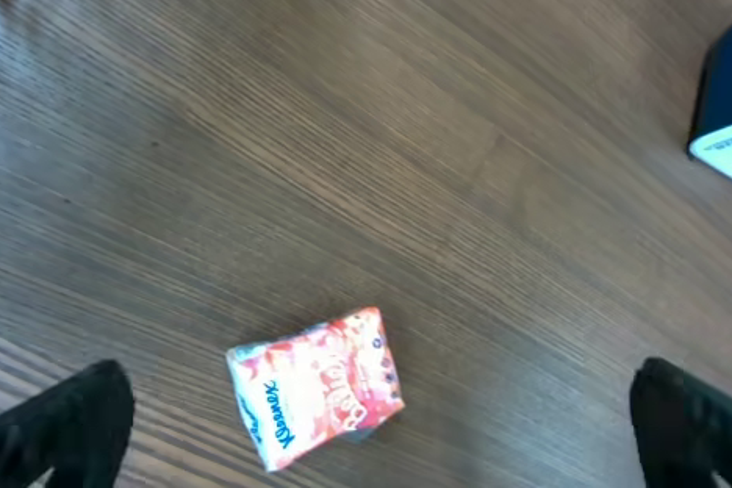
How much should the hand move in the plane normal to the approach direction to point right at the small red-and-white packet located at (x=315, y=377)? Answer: left: 3.1 centimeters, down: 9.6 centimeters
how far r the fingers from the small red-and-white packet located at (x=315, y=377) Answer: 14.2 centimeters
